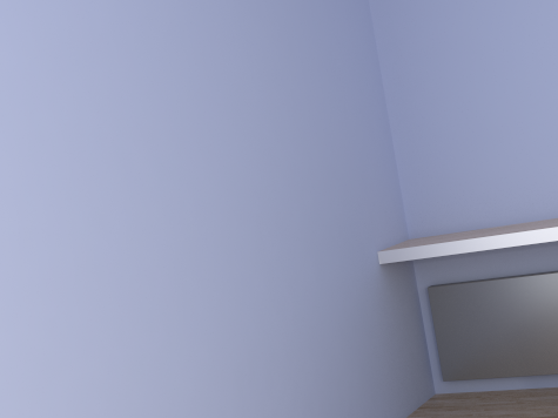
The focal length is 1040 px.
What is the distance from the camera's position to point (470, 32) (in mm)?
5364

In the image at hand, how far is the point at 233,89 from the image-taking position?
13.5 feet

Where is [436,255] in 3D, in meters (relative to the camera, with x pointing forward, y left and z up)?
(5.07, -0.74, -0.22)

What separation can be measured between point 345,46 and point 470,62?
643 mm

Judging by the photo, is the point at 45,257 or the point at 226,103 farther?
the point at 226,103

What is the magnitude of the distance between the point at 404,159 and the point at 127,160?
2449 millimetres

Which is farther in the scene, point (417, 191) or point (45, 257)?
point (417, 191)

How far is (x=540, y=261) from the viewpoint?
210 inches

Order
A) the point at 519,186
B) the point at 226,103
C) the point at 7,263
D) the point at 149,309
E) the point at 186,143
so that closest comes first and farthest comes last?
the point at 7,263, the point at 149,309, the point at 186,143, the point at 226,103, the point at 519,186

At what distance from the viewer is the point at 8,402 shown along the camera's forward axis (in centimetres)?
273

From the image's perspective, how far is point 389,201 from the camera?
5.43 metres

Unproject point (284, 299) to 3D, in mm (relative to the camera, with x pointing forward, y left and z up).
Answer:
(4254, -24, -370)

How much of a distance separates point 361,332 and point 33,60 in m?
2.36

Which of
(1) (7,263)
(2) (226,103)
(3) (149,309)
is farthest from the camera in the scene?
(2) (226,103)

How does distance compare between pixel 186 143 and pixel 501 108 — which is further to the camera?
pixel 501 108

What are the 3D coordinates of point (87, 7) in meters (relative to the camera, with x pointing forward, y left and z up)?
(3.34, 0.61, 0.64)

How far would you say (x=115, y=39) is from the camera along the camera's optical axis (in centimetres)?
346

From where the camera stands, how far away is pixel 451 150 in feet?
17.9

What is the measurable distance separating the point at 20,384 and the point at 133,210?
81 cm

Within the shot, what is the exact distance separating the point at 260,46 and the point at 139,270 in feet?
4.56

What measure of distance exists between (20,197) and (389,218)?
2803 millimetres

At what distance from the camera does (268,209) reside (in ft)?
13.9

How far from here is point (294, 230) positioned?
4421 mm
